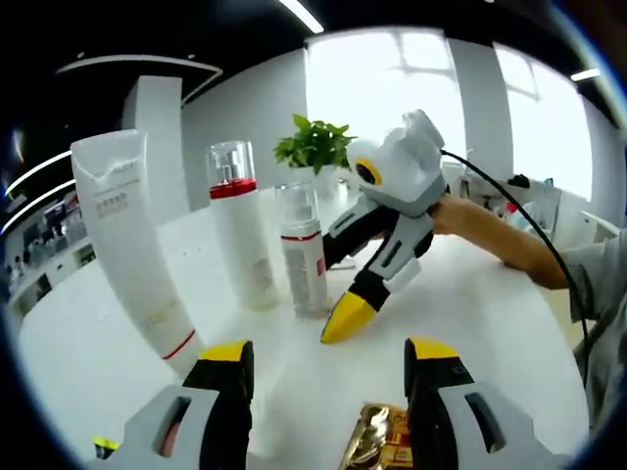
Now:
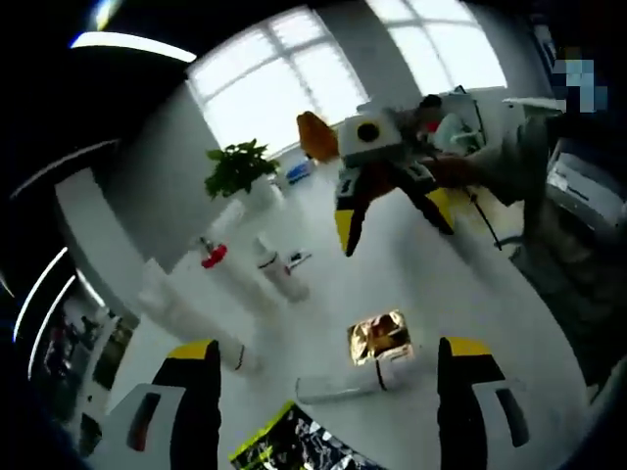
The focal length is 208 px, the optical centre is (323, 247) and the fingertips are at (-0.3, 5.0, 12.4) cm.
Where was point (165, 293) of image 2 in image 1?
[116, 180]
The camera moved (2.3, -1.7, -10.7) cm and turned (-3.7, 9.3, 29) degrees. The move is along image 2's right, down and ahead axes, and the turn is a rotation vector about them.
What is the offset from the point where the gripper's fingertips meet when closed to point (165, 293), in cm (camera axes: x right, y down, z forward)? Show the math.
Same point in image 1: (116, 180)
Lens distortion: too large to triangulate
Depth by eye ≈ 16.1 cm
Right of the camera ≈ -16.0 cm
Down from the camera ≈ 4.6 cm
Offset = (right, down, depth) - fingertips = (-16.0, 4.6, 16.1) - (-0.3, 5.0, 12.4) = (-15.7, -0.4, 3.7) cm
Would the fingertips close on that exact spot? no
